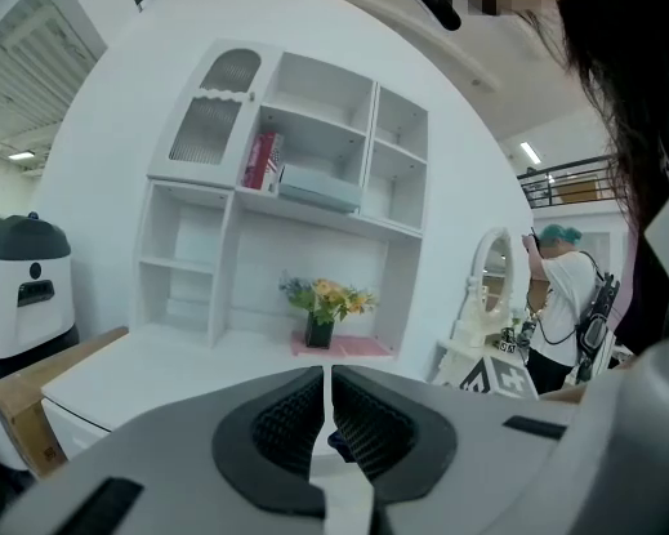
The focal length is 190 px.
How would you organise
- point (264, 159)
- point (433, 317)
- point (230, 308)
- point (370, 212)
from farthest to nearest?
1. point (433, 317)
2. point (370, 212)
3. point (230, 308)
4. point (264, 159)

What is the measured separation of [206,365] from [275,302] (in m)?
0.399

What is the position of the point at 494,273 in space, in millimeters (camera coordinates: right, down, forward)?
(1297, 42, 1346)

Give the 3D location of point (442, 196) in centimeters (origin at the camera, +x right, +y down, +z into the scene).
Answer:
(65.8, -43.2, 107.6)

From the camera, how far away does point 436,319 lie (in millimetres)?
1120

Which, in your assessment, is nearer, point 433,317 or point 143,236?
point 143,236

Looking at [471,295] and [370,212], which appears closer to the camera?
[370,212]

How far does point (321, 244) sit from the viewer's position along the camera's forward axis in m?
0.853

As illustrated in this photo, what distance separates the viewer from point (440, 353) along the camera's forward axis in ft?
3.840

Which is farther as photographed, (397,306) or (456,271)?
(456,271)

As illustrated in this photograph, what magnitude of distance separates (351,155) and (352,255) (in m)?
0.440

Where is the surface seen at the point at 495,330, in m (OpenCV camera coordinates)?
(1.159, 0.439, 1.142)

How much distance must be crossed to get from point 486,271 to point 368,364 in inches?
49.43

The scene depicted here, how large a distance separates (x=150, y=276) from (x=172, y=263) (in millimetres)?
153

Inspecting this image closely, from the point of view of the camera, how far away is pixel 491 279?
1333 millimetres

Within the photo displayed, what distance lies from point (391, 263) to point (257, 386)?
89.2 centimetres

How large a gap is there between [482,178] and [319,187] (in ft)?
4.769

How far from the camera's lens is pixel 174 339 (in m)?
0.487

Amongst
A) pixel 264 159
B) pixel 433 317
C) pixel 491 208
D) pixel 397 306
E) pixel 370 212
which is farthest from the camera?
pixel 491 208

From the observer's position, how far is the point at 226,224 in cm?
51.8

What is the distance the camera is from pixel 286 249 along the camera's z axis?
806mm

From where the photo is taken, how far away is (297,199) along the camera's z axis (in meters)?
0.574

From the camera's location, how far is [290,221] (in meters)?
0.806
